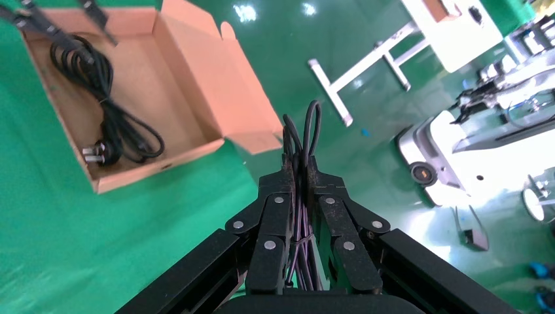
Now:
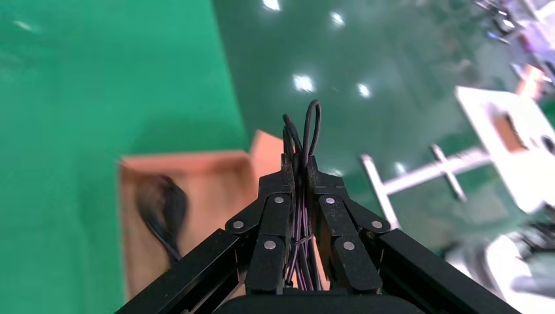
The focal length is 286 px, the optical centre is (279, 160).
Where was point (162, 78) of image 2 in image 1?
out of view
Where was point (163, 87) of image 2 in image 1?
out of view
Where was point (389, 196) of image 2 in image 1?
[339, 93]
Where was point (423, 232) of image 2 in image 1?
[375, 122]
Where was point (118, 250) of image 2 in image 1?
[48, 105]
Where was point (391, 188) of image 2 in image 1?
[340, 85]
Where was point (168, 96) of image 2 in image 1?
out of view
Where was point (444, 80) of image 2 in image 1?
out of view
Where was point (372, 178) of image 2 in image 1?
[321, 80]
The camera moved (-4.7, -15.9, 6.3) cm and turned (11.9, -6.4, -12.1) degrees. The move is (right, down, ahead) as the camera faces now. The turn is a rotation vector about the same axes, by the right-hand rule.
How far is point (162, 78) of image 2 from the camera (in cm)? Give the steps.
Same point in image 1: out of view, so can't triangulate
Depth ~ 47.9 cm
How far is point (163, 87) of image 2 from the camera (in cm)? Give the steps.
Same point in image 1: out of view, so can't triangulate
Depth ~ 47.3 cm
